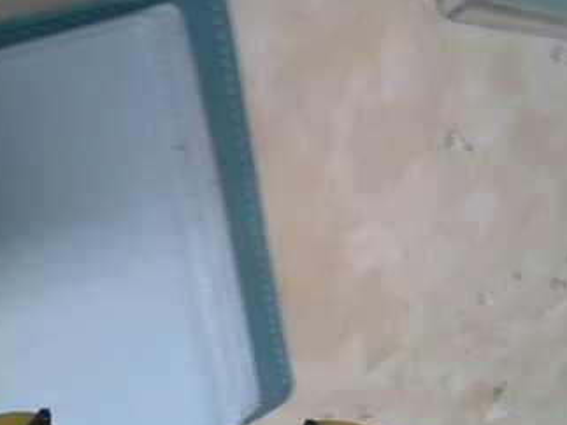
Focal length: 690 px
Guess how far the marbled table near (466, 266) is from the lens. 21.9 cm
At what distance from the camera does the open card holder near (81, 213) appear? 12.7 cm
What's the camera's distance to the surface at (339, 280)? 18.7 cm
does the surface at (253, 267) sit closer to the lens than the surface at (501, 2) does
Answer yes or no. yes
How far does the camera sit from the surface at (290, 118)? 16.5 cm
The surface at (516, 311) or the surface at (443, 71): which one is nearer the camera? the surface at (443, 71)
